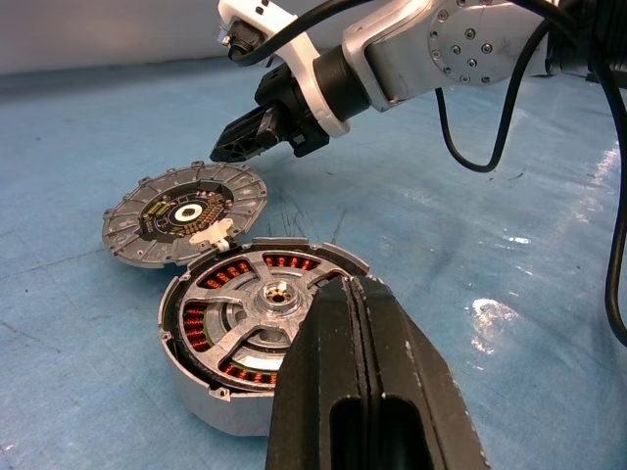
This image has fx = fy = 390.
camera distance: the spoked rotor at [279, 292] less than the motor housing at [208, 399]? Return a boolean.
False
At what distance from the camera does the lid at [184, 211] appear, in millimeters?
About 215 mm.
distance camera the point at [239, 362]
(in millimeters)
About 139 mm.
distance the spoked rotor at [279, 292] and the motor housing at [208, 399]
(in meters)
About 0.050 m.
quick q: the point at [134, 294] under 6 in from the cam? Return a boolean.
False
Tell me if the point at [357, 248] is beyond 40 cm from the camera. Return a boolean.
False
